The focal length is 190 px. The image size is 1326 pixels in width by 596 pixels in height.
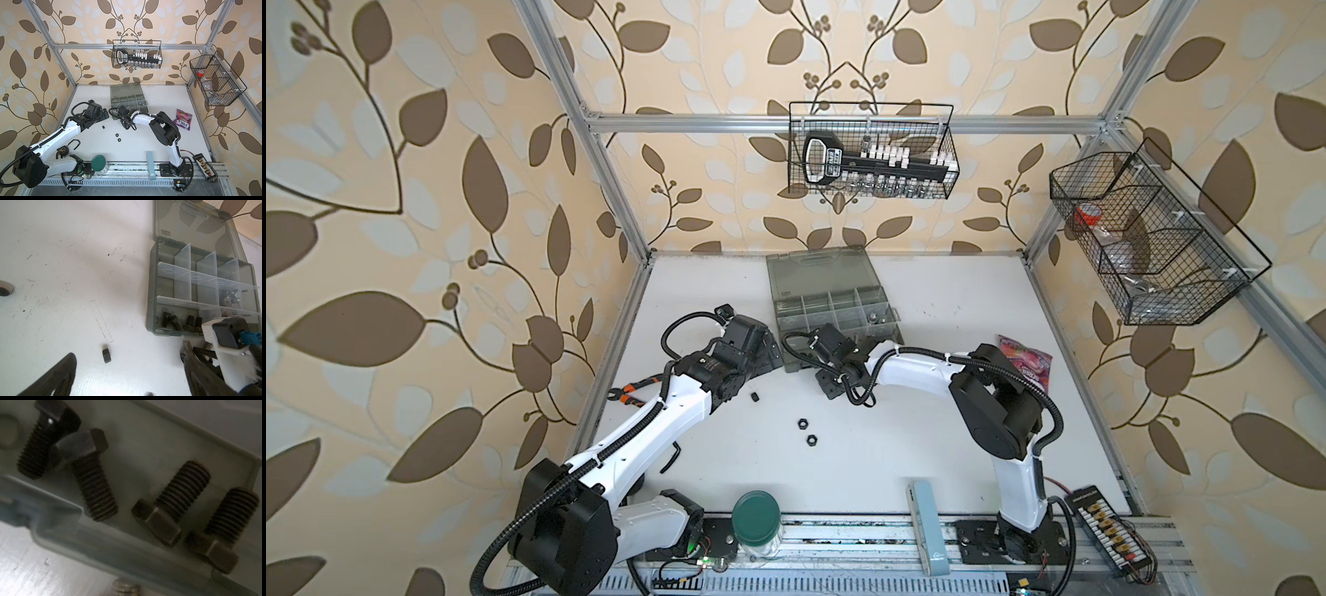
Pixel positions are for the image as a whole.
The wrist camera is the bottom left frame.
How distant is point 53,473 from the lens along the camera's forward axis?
8.9 cm

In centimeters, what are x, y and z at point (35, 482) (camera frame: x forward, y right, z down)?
(8.8, -4.5, -0.7)

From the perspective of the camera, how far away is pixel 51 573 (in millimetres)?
87

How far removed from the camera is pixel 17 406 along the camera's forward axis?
0.09 meters

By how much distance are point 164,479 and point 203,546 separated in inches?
1.40

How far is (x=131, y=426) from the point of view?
96 mm

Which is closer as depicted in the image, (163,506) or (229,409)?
(163,506)

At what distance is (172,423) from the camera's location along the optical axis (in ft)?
0.33

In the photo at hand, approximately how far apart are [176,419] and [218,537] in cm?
5.6

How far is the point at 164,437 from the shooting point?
98 mm

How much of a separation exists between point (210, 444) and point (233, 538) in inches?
1.76

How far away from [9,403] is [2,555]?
66 mm

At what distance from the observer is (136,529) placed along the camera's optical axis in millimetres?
94

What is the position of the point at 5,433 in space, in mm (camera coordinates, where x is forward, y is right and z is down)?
(87, -58, -28)

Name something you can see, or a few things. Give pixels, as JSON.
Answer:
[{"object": "case wall", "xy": [107, 543]}]

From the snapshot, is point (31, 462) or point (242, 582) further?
point (242, 582)

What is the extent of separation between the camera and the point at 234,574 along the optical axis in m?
0.10
